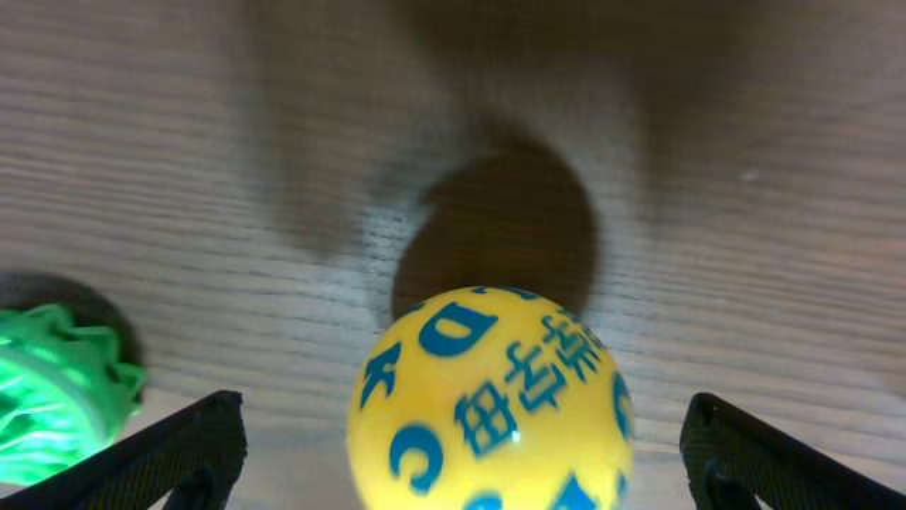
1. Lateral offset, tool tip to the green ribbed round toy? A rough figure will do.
Left 0.10m
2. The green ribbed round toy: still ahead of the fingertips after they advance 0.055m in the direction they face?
No
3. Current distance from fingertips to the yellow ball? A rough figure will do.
Approx. 0.02m
